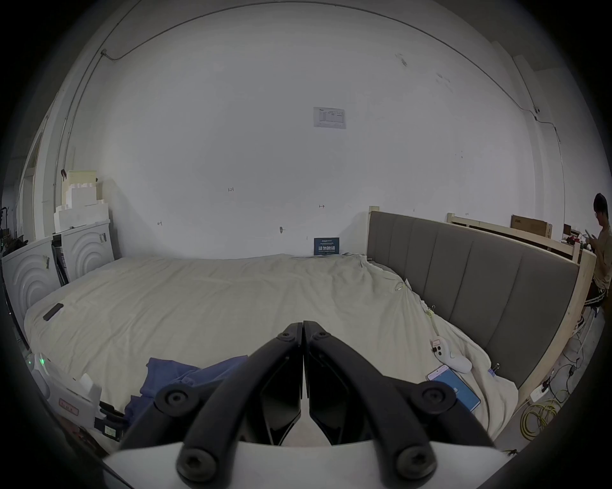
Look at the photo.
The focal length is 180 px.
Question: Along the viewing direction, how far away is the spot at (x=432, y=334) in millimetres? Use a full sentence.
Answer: In this image, the depth of the spot at (x=432, y=334) is roughly 393 mm.

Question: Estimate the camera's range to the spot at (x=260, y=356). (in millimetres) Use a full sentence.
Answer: The distance from the camera to the spot at (x=260, y=356) comes out to 68 mm.

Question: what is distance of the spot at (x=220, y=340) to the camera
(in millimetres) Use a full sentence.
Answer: From the lens, the spot at (x=220, y=340) is about 422 mm away.

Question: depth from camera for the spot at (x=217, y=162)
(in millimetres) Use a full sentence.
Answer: The scene depth at the spot at (x=217, y=162) is 1058 mm.

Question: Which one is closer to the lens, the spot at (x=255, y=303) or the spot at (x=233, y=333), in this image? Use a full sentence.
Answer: Of the spot at (x=255, y=303) and the spot at (x=233, y=333), nearest the camera position is the spot at (x=233, y=333).

